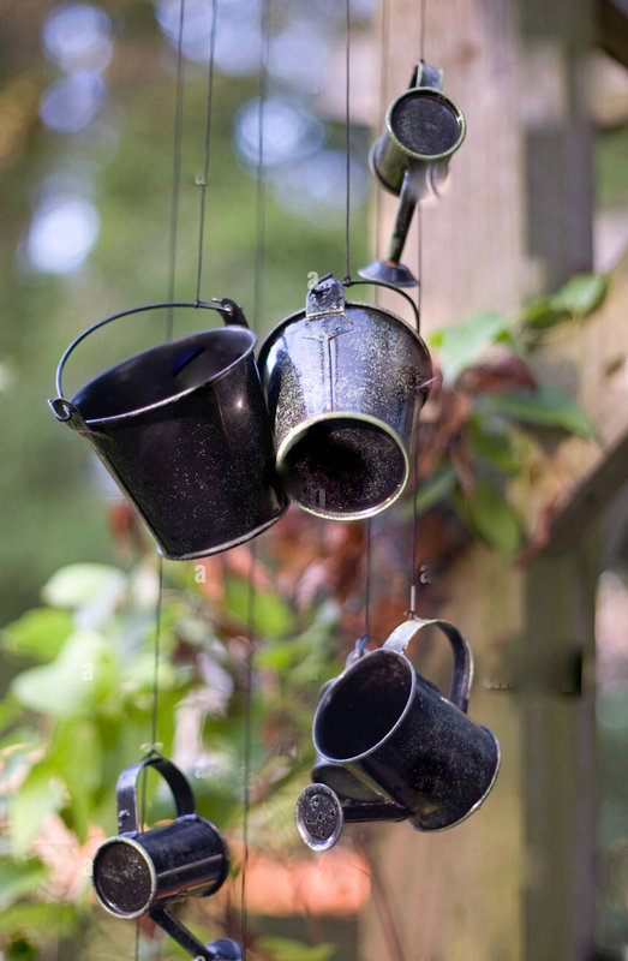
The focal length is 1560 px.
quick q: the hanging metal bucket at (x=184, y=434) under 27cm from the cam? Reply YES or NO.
NO
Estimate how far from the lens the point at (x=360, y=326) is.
45.4cm
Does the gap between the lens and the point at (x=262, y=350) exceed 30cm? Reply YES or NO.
YES
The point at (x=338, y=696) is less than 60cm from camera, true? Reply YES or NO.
YES
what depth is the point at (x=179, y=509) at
46.7cm
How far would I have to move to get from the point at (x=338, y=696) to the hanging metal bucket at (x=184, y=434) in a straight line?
10.3cm
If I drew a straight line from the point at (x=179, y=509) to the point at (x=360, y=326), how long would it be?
7.7cm
